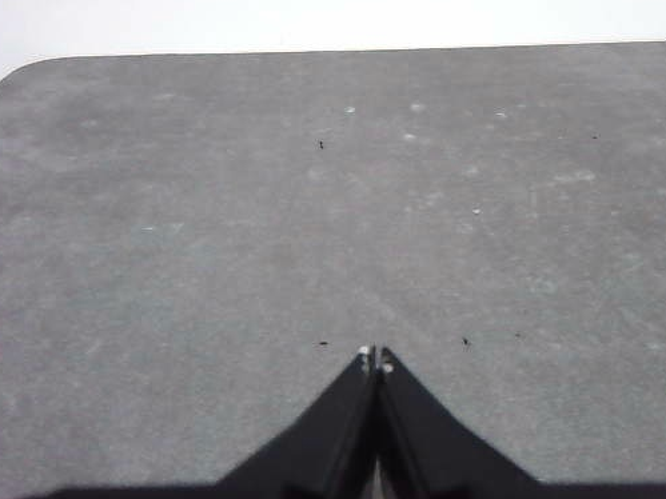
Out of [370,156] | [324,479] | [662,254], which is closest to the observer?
[324,479]

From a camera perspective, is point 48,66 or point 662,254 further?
point 48,66

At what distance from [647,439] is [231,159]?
1.201 feet

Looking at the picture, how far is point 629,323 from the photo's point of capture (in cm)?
31.5

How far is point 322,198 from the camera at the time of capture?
0.44 m

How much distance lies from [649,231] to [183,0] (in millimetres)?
569

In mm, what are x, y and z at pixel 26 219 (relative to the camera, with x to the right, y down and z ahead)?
(-210, -21, 435)

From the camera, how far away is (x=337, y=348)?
1.019 feet

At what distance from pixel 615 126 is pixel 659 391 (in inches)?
13.00

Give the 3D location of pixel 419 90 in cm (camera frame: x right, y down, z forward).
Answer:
(9.0, -16.6, 62.4)

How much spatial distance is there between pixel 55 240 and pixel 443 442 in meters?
0.38

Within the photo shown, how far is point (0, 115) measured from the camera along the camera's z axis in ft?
1.99

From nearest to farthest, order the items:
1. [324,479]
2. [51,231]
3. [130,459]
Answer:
1. [324,479]
2. [130,459]
3. [51,231]

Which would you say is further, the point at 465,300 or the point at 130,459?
the point at 465,300

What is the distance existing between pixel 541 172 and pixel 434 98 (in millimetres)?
179

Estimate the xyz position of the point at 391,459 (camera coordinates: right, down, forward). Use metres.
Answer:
(0.010, 0.035, 0.101)

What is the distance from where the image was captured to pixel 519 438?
10.17 inches

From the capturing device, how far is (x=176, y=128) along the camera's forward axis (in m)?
0.56

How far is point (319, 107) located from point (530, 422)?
1.329ft

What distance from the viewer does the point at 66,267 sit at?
0.38m

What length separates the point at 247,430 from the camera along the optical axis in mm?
272

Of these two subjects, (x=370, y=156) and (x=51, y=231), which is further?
(x=370, y=156)

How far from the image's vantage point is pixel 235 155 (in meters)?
0.51
